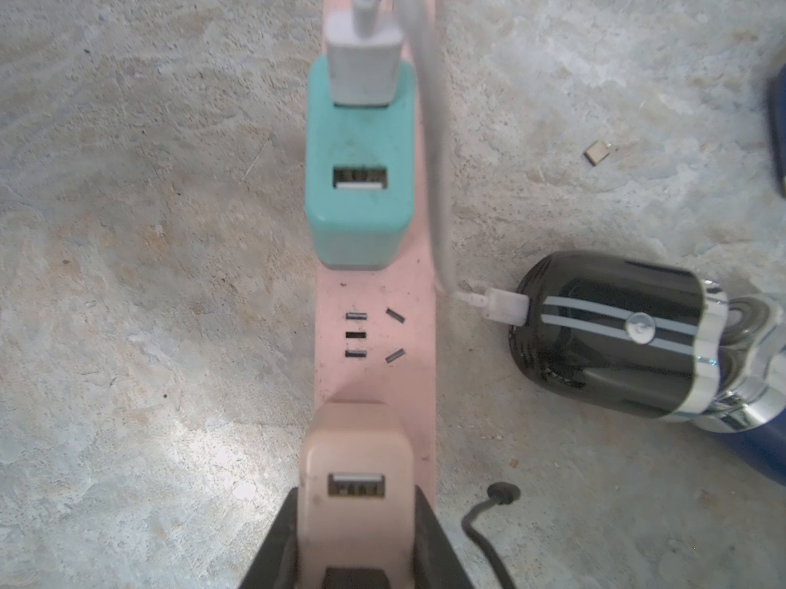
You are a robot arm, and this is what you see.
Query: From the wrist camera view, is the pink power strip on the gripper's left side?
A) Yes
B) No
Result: B
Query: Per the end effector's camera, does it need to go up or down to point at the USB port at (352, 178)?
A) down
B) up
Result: B
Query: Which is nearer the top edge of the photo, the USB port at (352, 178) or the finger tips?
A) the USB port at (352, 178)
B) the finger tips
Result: A
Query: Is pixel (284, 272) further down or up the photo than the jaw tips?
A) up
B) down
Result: A
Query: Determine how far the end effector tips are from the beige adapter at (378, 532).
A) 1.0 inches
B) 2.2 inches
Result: A
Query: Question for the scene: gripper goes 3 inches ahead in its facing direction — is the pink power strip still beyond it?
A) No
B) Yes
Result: A
